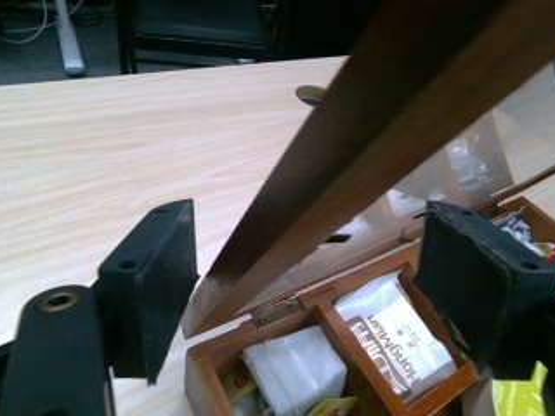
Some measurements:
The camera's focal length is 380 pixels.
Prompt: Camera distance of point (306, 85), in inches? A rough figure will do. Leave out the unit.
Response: 18

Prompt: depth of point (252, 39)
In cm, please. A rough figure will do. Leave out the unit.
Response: 101

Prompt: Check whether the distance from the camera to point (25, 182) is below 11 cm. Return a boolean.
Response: false

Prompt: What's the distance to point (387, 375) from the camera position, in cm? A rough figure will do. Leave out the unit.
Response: 18

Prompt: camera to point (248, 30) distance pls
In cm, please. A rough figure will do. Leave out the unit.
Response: 103

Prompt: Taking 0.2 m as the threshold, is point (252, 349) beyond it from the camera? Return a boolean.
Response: false

